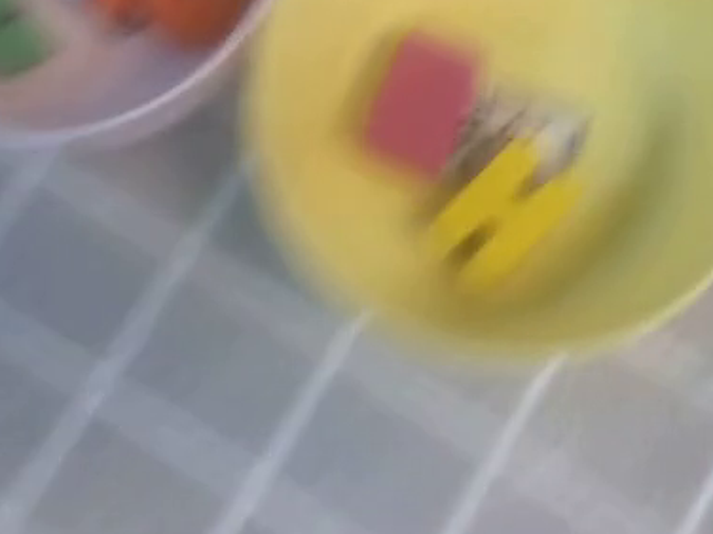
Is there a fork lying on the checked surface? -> No, there is no fork to be seen on the checked surface.
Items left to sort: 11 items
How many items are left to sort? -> 11 items
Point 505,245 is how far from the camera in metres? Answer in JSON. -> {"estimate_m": 0.287}
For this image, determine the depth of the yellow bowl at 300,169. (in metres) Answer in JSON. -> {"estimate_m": 0.278}
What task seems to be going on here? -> It looks like small colourful items are being sorted into or picked out of bowls, though the photo alone doesn't make it certain.
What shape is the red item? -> It looks roughly rectangular, like a small block.
